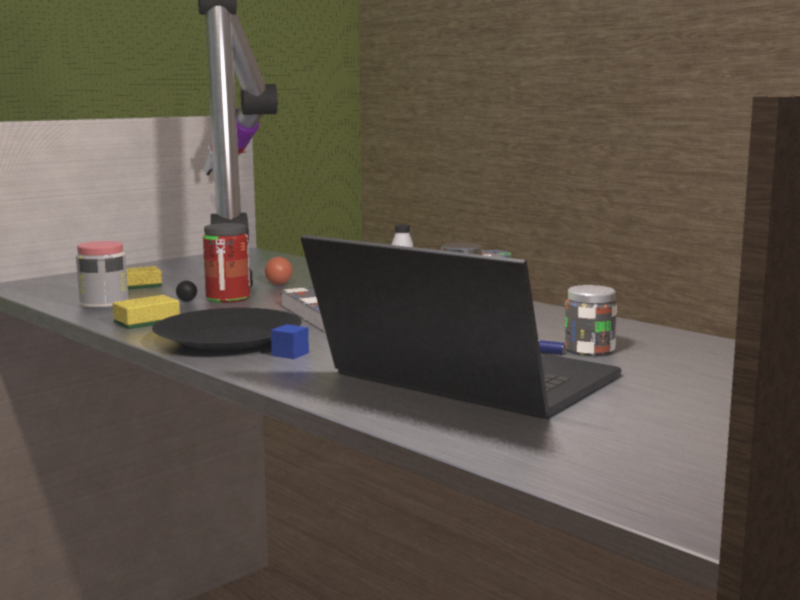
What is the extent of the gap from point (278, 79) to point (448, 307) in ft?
14.729

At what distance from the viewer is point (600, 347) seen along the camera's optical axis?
1.423m

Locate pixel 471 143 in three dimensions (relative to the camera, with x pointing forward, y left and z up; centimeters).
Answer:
(508.8, -37.9, 82.9)

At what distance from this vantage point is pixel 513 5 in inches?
185.85

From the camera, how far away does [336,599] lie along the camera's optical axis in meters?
2.457

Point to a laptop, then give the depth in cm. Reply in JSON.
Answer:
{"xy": [442, 326], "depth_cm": 118.4}

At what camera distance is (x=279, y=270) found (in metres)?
1.932

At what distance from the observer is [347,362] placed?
1.325 metres

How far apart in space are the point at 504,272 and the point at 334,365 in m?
0.356

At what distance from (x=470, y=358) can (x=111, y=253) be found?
0.841m

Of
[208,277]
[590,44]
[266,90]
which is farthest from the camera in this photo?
[590,44]

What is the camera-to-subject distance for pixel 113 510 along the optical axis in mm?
2269

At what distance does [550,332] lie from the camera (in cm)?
157.1

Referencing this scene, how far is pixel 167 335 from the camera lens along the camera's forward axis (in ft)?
4.930

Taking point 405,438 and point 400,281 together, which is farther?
point 400,281

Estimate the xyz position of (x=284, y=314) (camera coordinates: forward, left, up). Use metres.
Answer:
(1.607, 0.193, -0.024)

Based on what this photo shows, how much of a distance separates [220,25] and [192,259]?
615mm

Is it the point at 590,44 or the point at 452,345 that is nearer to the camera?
the point at 452,345

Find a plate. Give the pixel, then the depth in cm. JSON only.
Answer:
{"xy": [224, 327], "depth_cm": 159.8}
